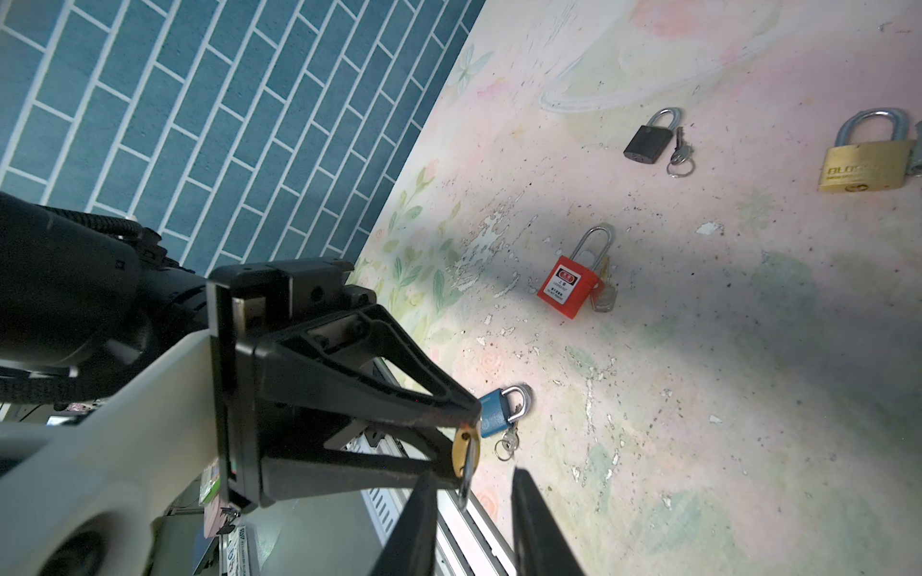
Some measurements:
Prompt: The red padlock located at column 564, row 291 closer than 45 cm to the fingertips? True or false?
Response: true

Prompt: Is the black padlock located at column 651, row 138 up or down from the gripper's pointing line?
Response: up

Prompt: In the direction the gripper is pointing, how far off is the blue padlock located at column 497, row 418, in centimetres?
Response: 17.6 cm

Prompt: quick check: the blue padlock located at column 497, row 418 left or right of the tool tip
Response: right

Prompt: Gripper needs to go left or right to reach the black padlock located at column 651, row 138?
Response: right

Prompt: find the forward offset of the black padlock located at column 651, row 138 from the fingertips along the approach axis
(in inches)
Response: 10.8 in

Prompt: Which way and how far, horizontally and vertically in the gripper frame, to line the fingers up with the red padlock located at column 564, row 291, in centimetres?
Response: 9.4 cm to the right, then 4.2 cm down

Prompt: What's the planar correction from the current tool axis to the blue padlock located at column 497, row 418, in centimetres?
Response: 3.1 cm to the right, then 15.4 cm down

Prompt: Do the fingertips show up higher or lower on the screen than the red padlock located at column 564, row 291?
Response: lower

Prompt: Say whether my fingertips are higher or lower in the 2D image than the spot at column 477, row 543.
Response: higher

